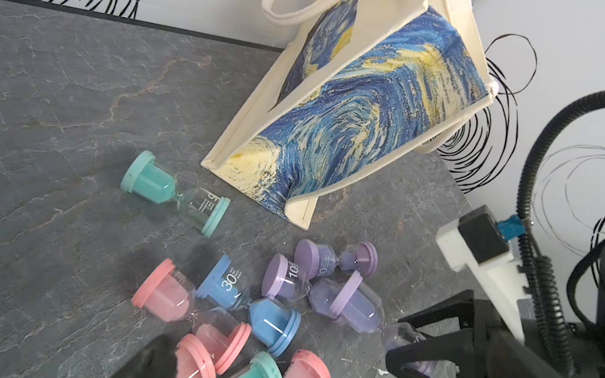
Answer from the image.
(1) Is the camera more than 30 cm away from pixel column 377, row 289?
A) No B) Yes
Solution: B)
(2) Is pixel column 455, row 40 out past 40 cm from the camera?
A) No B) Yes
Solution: A)
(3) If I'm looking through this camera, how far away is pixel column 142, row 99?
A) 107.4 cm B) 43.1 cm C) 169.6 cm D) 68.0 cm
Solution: B)
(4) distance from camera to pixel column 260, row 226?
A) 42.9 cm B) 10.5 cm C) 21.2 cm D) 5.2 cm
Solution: A)
